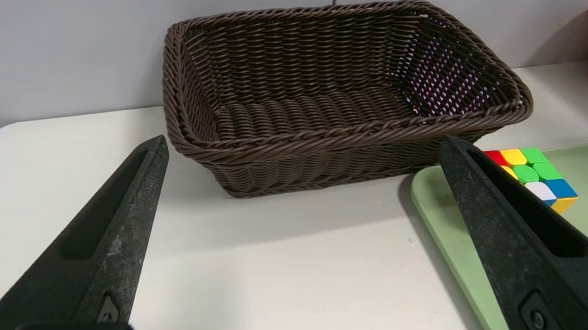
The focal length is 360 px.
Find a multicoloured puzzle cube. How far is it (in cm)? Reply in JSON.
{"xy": [523, 162], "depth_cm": 29.9}
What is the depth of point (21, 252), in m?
0.31
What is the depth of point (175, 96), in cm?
29.1
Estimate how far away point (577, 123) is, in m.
0.42
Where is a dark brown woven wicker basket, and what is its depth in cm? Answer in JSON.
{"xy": [320, 94], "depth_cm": 44.0}
